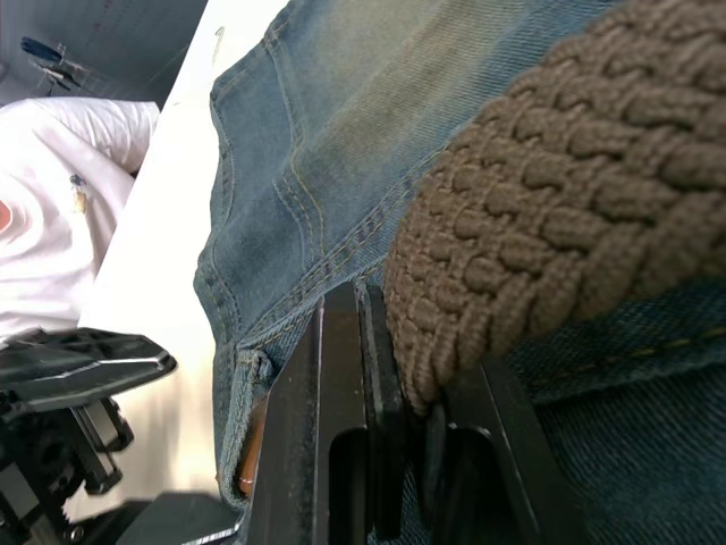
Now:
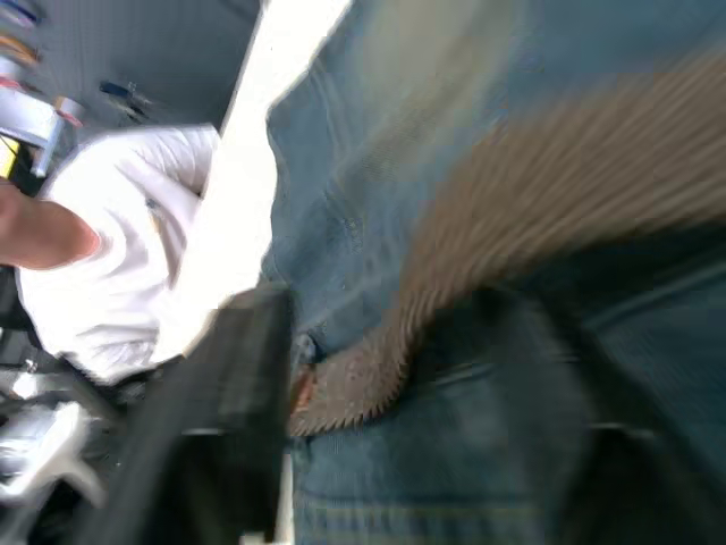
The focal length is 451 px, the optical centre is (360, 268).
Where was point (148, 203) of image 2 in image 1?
[72, 179]
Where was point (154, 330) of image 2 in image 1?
[75, 321]
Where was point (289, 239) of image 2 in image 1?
[233, 232]
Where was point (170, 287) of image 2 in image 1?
[94, 274]
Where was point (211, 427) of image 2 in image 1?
on the gripper
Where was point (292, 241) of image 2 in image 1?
[237, 238]
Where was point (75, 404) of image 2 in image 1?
out of view
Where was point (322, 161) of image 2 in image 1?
[279, 148]
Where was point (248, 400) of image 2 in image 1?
on the gripper
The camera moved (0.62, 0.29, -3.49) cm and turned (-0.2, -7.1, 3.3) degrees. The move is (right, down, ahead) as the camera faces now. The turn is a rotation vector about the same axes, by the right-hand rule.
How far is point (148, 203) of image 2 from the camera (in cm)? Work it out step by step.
Same point in image 1: (72, 179)
Lens distortion: small
With the camera's turn undone = (72, 179) rotated by (0.2, 7.1, -3.3) degrees = (141, 197)
Disparity in x = 141 - 148 = -7 px, too small to triangulate
Estimated depth: about 82.9 cm
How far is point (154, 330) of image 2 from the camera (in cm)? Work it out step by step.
Same point in image 1: (75, 321)
Lens distortion: small
With the camera's turn undone = (75, 321) rotated by (0.2, 7.1, -3.3) degrees = (151, 330)
Disparity in x = 151 - 154 = -3 px, too small to triangulate
Estimated depth: about 82.5 cm
